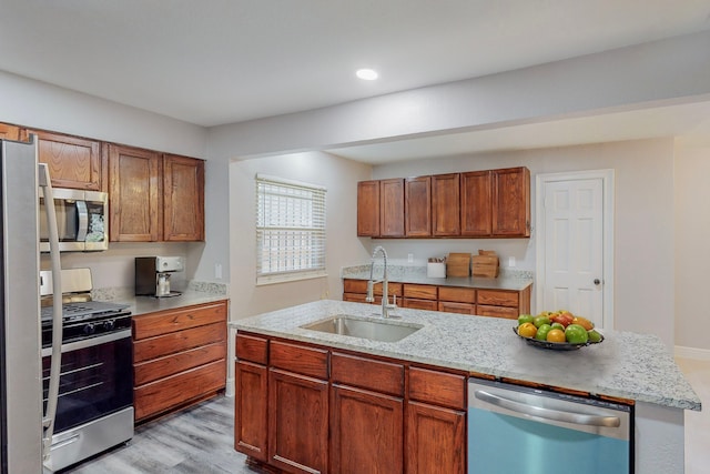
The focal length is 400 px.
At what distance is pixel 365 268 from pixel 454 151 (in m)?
1.98

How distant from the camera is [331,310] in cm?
284

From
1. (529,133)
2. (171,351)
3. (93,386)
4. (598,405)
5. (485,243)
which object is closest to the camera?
(598,405)

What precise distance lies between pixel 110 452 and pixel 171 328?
2.91ft

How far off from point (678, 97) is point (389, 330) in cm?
201

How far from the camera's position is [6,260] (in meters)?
1.11

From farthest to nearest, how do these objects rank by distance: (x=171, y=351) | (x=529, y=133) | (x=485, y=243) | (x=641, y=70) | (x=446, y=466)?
(x=485, y=243) > (x=529, y=133) > (x=171, y=351) > (x=641, y=70) > (x=446, y=466)

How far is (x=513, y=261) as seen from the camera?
4875 millimetres

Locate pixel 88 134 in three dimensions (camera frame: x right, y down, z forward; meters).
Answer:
(-1.98, -0.76, 2.96)

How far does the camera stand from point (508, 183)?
4.57m

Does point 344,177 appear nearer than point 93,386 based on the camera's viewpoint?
No

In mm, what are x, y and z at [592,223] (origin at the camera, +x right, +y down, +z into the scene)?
(2703, -151, 4520)

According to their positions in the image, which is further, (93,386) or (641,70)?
(93,386)

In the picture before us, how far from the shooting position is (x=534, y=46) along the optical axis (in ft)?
6.98

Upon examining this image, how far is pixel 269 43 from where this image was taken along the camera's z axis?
2.14 metres

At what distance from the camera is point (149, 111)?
335 centimetres

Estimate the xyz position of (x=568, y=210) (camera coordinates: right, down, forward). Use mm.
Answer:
(2478, -309, 4617)

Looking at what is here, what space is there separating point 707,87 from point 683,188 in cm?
343

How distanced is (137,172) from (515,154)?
4082 millimetres

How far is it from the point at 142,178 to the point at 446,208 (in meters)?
3.32

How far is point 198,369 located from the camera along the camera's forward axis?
3.37 m

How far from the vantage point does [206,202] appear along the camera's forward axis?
12.6ft

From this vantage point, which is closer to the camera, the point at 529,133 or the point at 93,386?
the point at 93,386
